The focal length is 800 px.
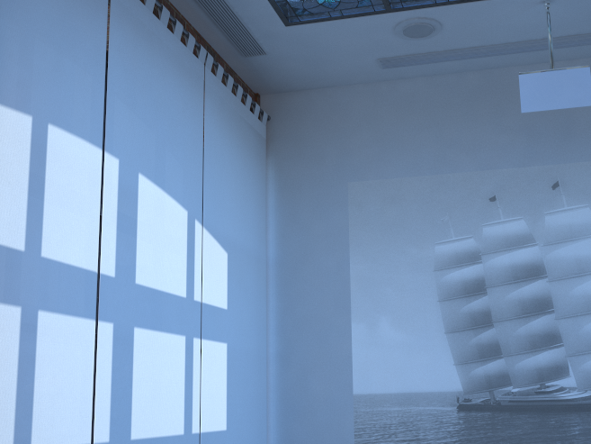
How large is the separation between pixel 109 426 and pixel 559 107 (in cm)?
342

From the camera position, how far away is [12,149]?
3.64 m

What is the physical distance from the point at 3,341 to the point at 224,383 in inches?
98.9

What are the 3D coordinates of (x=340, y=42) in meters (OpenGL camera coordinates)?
(0.36, 1.40, -6.27)

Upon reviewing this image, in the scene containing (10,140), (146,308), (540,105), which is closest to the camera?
(10,140)

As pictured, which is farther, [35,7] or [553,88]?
[553,88]

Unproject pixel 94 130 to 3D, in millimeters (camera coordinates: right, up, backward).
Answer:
(-1065, 486, -4324)

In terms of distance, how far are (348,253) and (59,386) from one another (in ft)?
11.0

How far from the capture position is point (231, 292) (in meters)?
6.06

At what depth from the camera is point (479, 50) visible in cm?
638

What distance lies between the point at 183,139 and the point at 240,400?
2.03m

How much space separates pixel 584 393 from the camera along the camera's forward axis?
5.98 metres

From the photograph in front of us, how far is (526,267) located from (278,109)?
2.62 metres

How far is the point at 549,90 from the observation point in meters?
5.27

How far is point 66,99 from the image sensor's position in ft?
13.4

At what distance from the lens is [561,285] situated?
620 centimetres

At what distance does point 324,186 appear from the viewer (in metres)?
6.96

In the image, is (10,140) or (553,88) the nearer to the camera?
(10,140)

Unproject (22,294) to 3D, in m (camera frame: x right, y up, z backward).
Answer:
(-1.21, -0.33, -3.62)

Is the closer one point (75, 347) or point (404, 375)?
point (75, 347)

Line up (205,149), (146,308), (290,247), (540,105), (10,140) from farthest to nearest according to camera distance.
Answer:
1. (290,247)
2. (205,149)
3. (540,105)
4. (146,308)
5. (10,140)

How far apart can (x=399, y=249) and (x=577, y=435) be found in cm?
202

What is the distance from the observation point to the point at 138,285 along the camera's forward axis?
4.66 m
